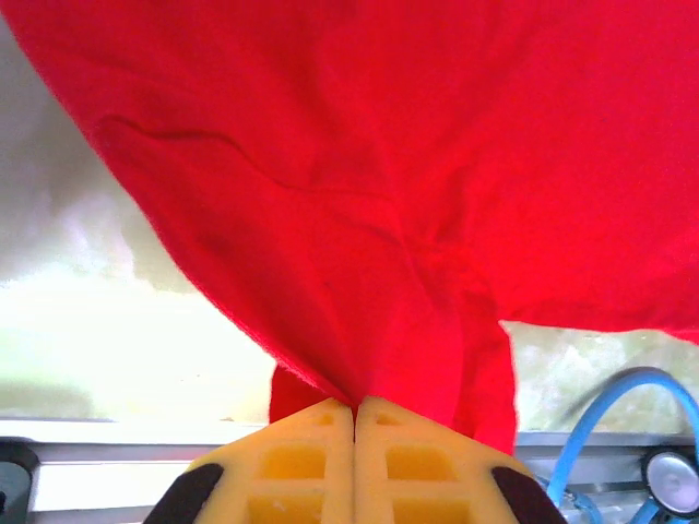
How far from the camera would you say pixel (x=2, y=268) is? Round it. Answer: approximately 0.14 m
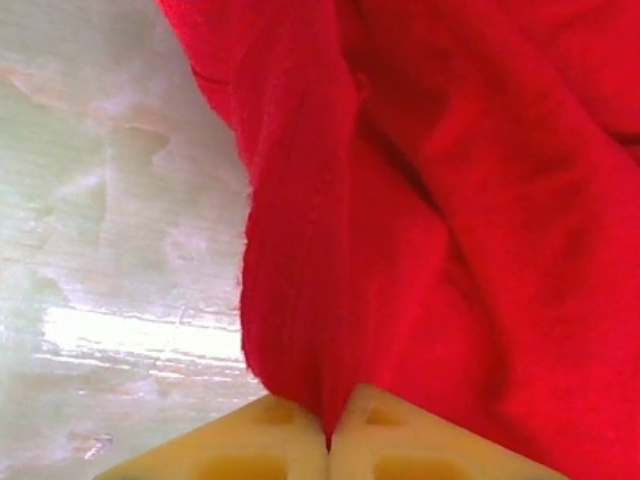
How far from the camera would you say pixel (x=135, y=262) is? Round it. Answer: approximately 0.17 m
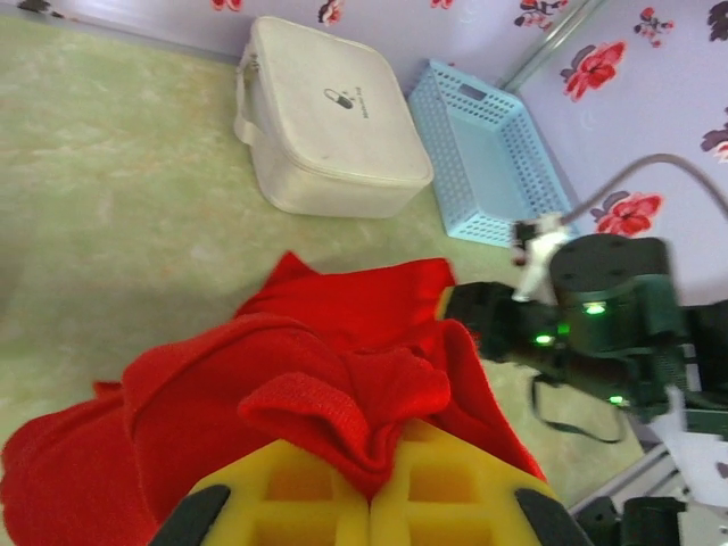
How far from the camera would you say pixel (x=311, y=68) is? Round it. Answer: approximately 0.58 m
